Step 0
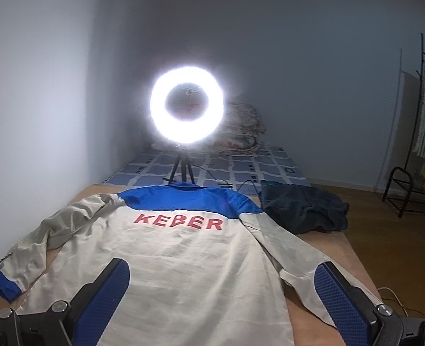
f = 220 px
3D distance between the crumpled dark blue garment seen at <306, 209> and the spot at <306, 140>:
139 centimetres
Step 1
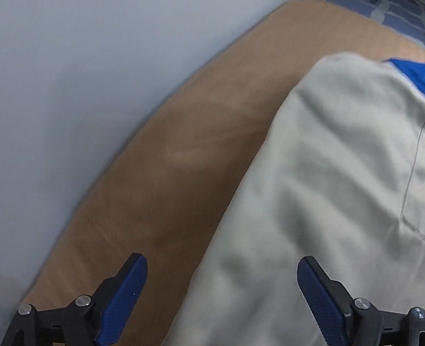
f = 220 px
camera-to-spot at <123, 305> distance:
7 centimetres
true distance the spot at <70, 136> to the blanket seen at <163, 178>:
11 centimetres
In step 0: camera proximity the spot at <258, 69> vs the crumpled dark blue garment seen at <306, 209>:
the crumpled dark blue garment seen at <306, 209>
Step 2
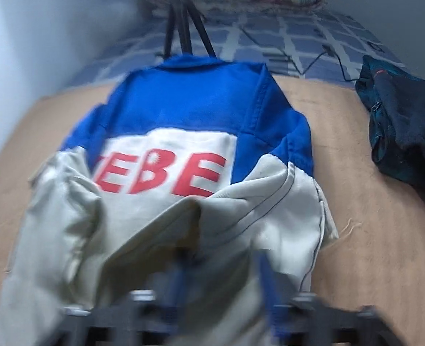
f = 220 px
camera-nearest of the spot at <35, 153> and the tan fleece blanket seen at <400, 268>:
the tan fleece blanket seen at <400, 268>
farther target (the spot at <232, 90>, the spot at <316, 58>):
the spot at <316, 58>
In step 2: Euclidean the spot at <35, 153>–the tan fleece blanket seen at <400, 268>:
54 centimetres
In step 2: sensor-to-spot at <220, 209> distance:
13 centimetres
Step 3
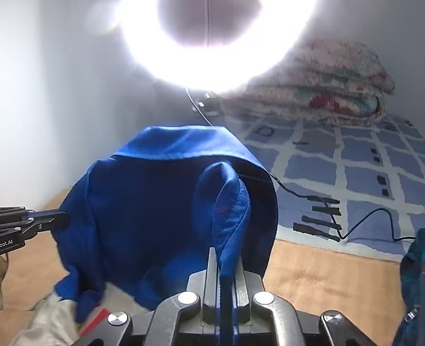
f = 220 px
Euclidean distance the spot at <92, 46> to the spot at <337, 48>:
75 centimetres
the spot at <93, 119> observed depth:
56 centimetres
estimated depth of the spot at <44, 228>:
20 centimetres
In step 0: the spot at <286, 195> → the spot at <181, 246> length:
40 centimetres
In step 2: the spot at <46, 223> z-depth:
17 centimetres
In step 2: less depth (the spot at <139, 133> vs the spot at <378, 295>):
the spot at <378, 295>
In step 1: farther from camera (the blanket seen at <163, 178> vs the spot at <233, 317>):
the blanket seen at <163, 178>
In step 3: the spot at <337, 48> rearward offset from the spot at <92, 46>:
9 centimetres
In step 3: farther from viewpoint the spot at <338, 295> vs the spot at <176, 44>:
the spot at <176, 44>
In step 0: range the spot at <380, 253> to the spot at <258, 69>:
161 centimetres
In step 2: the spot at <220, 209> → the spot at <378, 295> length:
17 centimetres
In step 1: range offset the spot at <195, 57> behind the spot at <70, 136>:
7 centimetres
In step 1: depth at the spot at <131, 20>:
17 centimetres
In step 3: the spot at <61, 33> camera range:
39 centimetres
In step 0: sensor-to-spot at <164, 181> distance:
96 centimetres
